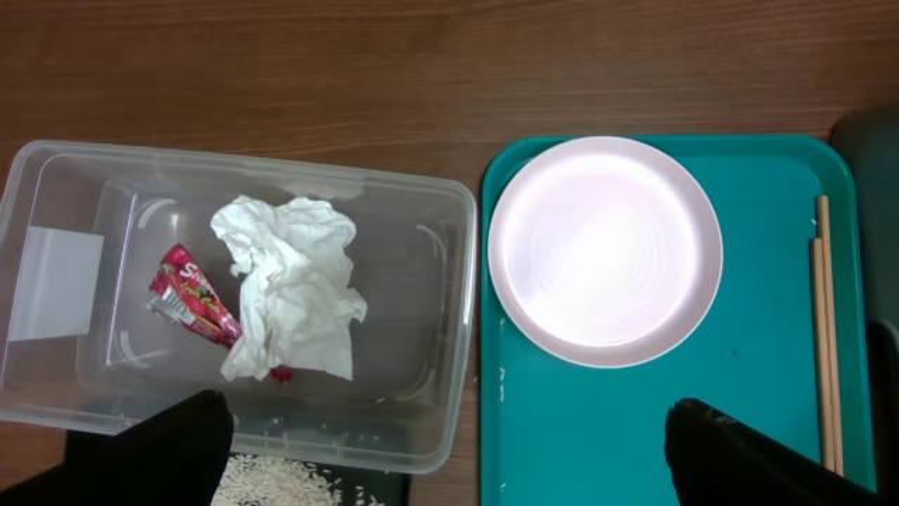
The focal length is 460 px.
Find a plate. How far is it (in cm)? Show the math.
Position in the image: (607, 250)
Edges: (522, 169), (688, 334)
Span in the image = sqrt((688 - 522)**2 + (334 - 169)**2) = 234 px
Physical span ~ 18.8 cm
Distance = focal length * physical span / span in the image = 460 * 18.8 / 234 = 37.0 cm
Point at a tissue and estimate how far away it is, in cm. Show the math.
Position in the image: (285, 239)
Edges: (284, 205), (296, 368)
Span in the image = sqrt((296 - 284)**2 + (368 - 205)**2) = 163 px
Physical span ~ 12.7 cm
Distance = focal length * physical span / span in the image = 460 * 12.7 / 163 = 35.8 cm
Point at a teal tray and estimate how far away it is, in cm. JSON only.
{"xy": [572, 429], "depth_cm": 37.2}
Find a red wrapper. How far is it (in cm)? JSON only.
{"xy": [186, 301], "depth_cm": 35.2}
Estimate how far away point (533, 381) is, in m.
0.377
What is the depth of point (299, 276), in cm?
33.4
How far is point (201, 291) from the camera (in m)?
0.351
